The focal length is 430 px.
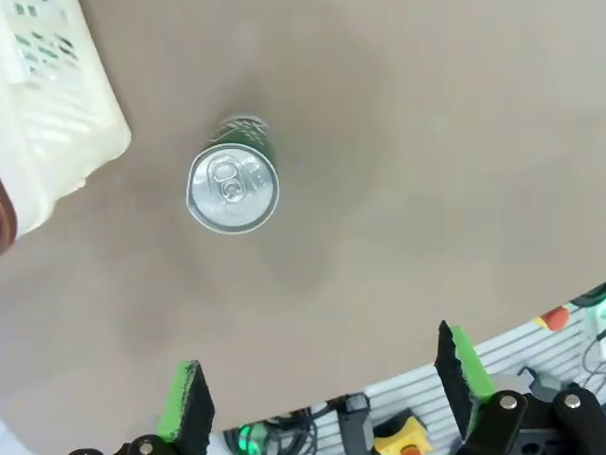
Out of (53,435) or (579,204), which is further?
(53,435)

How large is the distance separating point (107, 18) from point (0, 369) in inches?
16.98

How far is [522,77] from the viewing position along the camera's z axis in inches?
13.59

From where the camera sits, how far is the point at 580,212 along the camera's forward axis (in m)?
0.405

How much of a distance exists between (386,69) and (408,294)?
8.69 inches

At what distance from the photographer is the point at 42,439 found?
1.536 ft

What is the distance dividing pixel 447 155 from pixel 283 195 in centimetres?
15.3

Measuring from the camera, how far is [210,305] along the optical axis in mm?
405

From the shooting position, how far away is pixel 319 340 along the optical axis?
16.98 inches

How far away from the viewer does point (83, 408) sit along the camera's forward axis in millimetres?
448

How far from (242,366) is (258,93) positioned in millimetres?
279

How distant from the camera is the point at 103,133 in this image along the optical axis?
293mm

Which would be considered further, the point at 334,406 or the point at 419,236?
the point at 334,406

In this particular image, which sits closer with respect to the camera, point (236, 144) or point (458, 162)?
point (236, 144)

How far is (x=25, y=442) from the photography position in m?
0.470

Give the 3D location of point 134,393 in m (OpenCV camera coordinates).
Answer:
(-0.195, 0.192, 0.441)

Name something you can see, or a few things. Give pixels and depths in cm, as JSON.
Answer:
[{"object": "red button", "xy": [406, 450], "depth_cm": 62.5}, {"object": "white slotted panel", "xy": [530, 350], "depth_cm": 64.8}]

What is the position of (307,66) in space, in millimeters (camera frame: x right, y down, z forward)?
(4, -131, 329)
